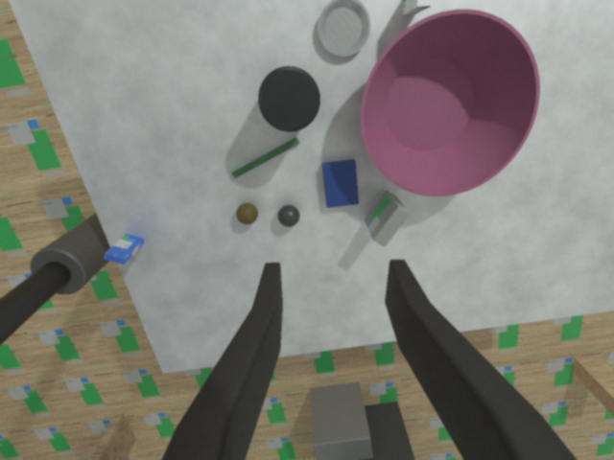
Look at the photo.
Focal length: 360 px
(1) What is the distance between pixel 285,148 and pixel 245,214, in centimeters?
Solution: 12
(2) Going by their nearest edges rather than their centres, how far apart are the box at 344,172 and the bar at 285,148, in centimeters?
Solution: 5
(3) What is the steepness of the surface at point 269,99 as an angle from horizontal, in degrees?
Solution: 0
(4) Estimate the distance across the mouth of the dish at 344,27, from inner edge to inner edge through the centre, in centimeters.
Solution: 6
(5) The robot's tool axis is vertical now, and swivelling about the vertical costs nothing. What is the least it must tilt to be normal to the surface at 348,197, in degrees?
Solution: 0
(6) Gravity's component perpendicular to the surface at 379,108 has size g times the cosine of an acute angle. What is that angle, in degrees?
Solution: 51
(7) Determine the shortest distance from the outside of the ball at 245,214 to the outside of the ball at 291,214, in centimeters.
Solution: 3
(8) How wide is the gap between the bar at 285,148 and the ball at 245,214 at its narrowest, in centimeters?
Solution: 4
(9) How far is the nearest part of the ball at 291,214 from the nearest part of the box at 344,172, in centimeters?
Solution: 4
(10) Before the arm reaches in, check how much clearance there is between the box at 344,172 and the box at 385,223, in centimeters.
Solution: 3
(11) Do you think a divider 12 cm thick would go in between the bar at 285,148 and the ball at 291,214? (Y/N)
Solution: N.
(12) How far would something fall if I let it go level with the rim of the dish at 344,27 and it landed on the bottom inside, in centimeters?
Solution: 1
